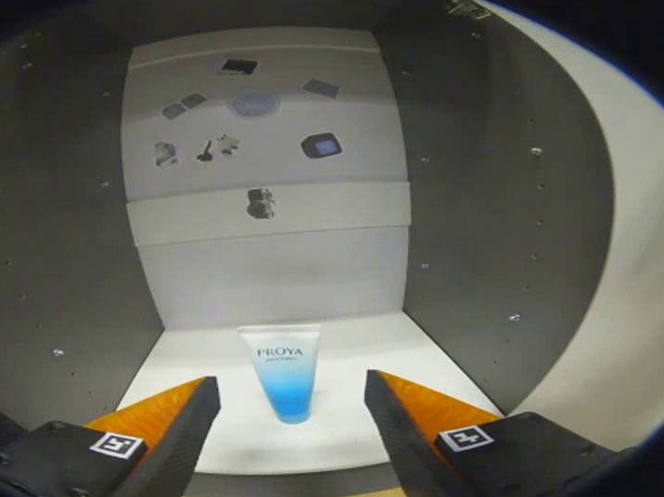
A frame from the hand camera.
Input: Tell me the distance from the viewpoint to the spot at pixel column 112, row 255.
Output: 28.5 cm
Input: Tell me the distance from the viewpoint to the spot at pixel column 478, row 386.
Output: 24.5 cm
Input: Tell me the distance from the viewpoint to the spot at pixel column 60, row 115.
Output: 18.1 cm
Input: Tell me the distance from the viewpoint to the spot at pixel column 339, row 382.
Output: 27.2 cm
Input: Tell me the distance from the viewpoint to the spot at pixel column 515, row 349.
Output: 20.2 cm
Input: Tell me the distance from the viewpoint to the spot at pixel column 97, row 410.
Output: 18.5 cm
